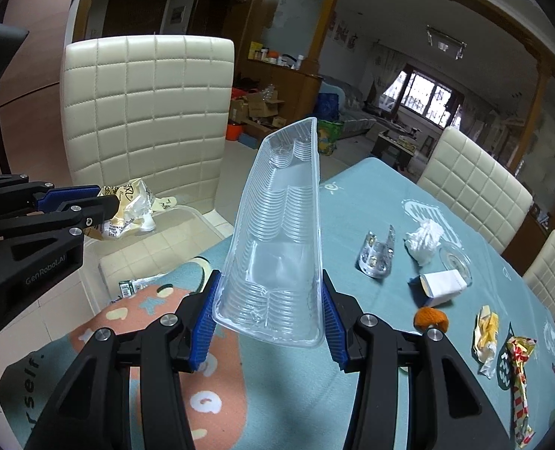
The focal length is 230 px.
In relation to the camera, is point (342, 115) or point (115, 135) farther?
point (342, 115)

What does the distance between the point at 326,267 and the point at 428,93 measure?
235.00 inches

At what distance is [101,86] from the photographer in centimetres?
26.1

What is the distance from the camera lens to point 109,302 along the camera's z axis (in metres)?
0.368

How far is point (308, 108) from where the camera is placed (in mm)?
2026

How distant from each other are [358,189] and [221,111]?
1.175ft

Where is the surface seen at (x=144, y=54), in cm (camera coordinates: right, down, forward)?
(-24.8, -32.4, 29.1)

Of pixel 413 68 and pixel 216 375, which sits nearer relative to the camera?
pixel 216 375

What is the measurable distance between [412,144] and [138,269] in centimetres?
332.9

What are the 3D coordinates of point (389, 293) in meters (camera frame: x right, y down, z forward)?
(0.120, 0.073, 0.221)

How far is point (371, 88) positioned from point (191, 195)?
18.820 feet

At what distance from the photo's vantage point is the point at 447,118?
3.887 meters

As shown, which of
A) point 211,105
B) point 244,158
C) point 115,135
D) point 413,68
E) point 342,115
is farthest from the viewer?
point 413,68

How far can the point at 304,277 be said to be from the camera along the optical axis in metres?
0.127

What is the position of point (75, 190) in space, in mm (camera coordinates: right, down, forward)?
(-139, -24, 113)

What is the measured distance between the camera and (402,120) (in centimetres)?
460.2

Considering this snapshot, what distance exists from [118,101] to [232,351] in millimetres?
441

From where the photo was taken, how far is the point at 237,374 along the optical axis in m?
0.130

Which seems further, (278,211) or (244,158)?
(244,158)

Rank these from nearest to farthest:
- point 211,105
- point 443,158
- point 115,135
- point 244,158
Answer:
point 115,135, point 211,105, point 443,158, point 244,158

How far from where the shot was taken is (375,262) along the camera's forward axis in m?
0.239

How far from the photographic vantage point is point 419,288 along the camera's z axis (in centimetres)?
21.9

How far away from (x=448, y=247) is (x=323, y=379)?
344 mm
